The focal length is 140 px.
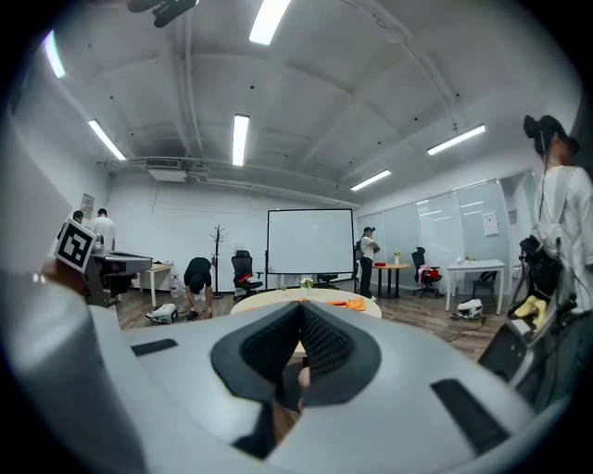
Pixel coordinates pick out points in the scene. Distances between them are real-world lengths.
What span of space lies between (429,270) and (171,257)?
5981 mm

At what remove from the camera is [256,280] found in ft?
9.347

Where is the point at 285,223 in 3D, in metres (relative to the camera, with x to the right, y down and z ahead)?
(-0.219, -0.143, 1.940)

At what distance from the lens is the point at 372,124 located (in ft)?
7.855

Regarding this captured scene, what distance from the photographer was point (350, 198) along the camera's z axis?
5.108m

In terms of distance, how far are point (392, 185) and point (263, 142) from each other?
154.71 inches

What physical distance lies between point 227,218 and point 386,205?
4714 mm

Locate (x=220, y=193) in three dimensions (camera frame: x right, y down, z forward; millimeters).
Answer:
(-2186, -1082, 3414)

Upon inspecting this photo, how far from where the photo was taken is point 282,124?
2.546 metres

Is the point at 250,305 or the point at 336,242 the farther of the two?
the point at 336,242

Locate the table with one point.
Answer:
(278,300)

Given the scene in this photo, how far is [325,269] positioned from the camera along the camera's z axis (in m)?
1.845

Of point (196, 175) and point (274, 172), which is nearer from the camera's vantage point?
point (196, 175)

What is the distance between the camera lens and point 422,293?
8.199 ft

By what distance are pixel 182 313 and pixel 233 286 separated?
144.0 cm

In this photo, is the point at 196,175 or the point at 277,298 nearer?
the point at 277,298

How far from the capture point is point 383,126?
7.817ft

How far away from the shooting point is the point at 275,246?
6.257 feet
